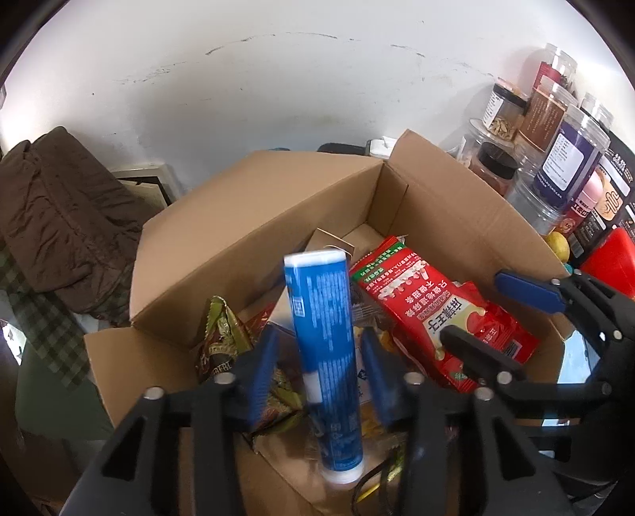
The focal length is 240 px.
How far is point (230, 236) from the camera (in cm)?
15.7
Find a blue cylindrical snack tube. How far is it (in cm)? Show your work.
Position in the image: (326, 349)
Edge pixels: (301, 369), (356, 364)
Apparent size = sqrt((356 - 301)^2 + (369 - 364)^2) = 55 px
Real size ≈ 2.5 cm
Distance = focal length * real size / apparent size = 240 * 2.5 / 55 = 10.9 cm
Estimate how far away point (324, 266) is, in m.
0.097
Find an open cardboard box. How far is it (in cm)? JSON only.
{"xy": [254, 222], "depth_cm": 16.1}
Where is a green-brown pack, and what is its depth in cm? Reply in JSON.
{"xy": [222, 337], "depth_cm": 15.1}
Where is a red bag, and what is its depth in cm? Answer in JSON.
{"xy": [437, 318], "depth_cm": 14.5}
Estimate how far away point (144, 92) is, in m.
0.332
